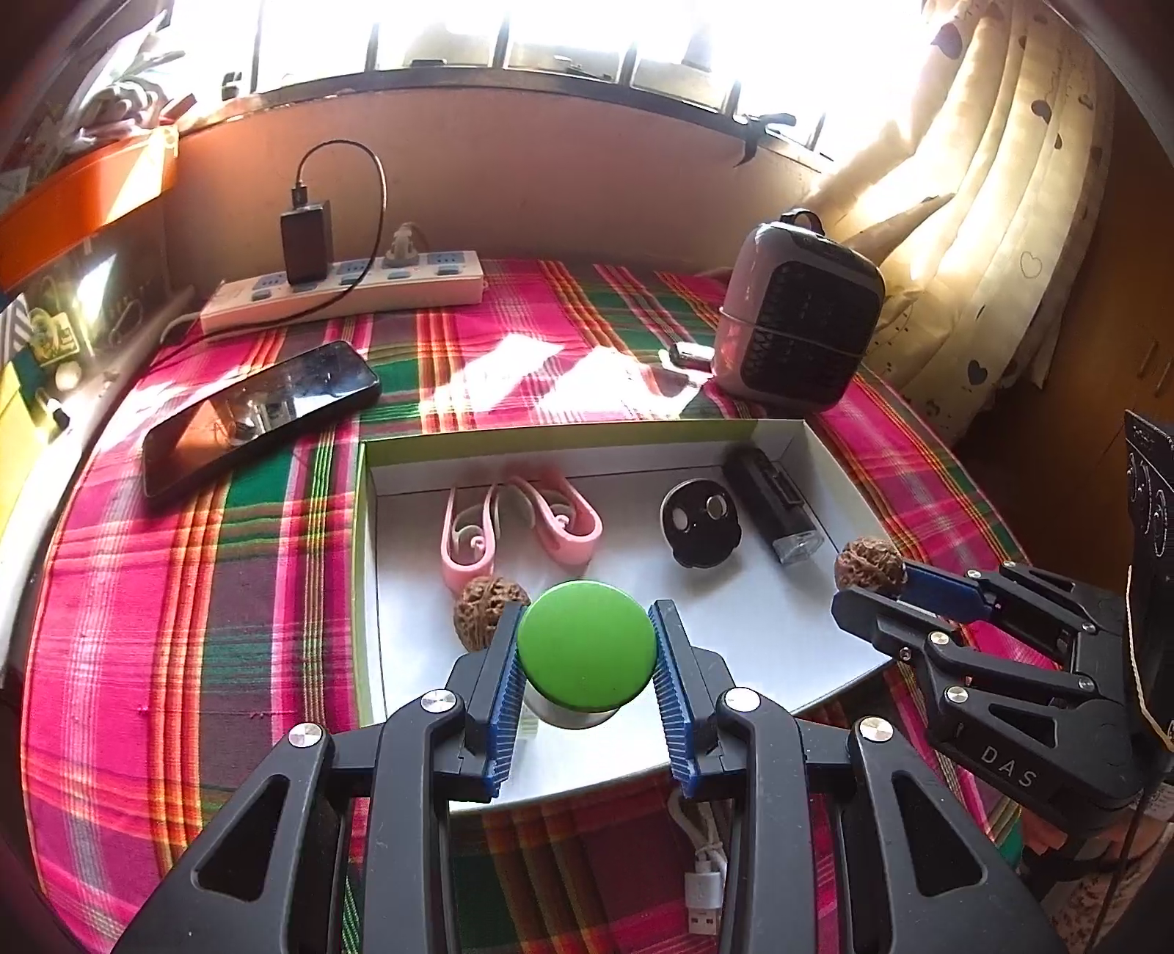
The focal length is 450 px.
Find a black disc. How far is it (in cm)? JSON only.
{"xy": [698, 522], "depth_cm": 20.1}
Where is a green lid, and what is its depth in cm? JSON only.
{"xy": [587, 646], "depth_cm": 9.8}
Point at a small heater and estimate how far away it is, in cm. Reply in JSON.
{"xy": [801, 315], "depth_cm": 25.7}
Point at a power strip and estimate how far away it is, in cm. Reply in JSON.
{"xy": [394, 290], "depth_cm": 30.9}
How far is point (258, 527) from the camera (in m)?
0.173
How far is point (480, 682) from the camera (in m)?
0.083
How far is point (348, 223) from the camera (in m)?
0.376
